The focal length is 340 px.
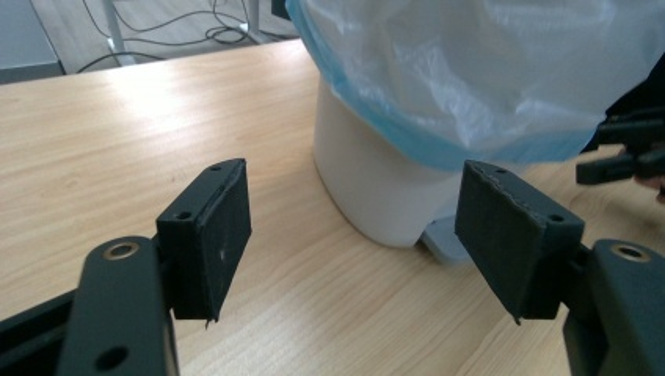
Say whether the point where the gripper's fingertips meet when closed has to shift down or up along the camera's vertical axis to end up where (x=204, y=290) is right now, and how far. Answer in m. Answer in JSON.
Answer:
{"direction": "down", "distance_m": 0.028}

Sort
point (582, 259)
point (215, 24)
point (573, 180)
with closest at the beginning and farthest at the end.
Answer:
point (582, 259)
point (573, 180)
point (215, 24)

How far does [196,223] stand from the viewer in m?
0.07

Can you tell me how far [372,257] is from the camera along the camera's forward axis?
29.2 centimetres

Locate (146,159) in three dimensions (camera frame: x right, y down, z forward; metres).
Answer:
(-0.183, -0.029, 0.334)

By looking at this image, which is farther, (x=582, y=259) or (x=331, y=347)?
(x=331, y=347)

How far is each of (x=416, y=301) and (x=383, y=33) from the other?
0.20m

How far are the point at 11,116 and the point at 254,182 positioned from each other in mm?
265

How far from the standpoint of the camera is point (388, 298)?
10.50 inches

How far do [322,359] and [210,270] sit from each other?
179 millimetres

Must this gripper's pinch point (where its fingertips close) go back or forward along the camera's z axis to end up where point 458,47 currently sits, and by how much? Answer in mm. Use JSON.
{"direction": "forward", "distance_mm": 56}

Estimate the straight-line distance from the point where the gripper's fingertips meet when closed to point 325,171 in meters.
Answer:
0.22

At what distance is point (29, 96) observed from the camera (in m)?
0.38

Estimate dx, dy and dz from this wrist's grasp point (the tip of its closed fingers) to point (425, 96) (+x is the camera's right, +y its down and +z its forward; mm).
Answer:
(44, -43, 70)

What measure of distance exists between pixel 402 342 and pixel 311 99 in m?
0.33

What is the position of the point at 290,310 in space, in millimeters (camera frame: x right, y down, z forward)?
(-30, 90, 248)

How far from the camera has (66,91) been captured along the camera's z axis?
1.291ft

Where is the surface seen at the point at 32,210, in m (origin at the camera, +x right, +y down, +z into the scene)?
(-0.244, 0.018, 0.274)

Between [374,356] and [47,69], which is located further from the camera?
[47,69]

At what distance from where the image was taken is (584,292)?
0.223 ft

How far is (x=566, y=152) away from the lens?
0.21 metres

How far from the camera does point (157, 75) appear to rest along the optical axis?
0.45 m

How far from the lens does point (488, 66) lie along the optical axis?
6.40 inches

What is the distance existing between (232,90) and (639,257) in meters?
0.45

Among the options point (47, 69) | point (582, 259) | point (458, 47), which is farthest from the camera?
point (47, 69)

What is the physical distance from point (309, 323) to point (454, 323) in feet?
0.36
